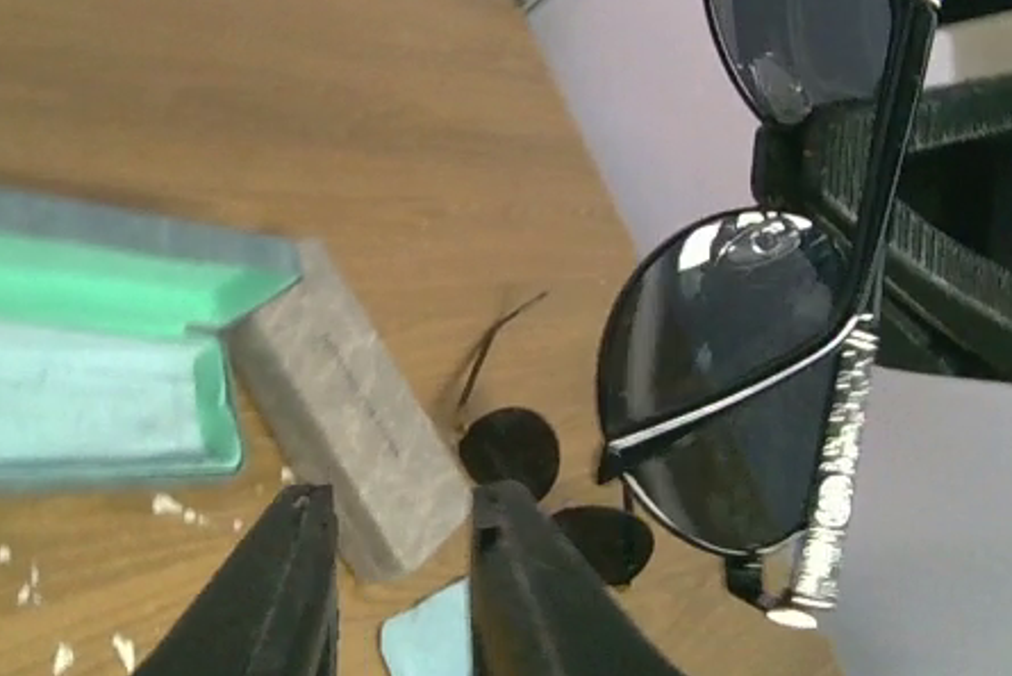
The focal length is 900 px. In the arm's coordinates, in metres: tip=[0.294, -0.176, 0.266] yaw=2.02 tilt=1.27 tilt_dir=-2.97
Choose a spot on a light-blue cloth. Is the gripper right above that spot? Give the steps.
Light-blue cloth: at (428, 638)
Where the gripper would land: left of the picture
Error right in the picture ≈ 0.245 m
Error up in the picture ≈ 0.092 m
Picture right, in the arm's axes = (cos(yaw), sin(yaw)) = (cos(2.02), sin(2.02)) = (-0.434, 0.901)
Picture up, in the arm's axes = (-sin(yaw), cos(yaw)) = (-0.901, -0.434)
Move = error right × picture right + error up × picture up = 0.245 × (-0.434, 0.901) + 0.092 × (-0.901, -0.434) = (-0.189, 0.181) m
Target = tip + move = (0.294, -0.176) + (-0.189, 0.181) = (0.105, 0.005) m
Distance to move = √((-0.189)² + 0.181²) = 0.262 m
Lined up (within 0.02 m)? 0.262 ≥ 0.02, so no
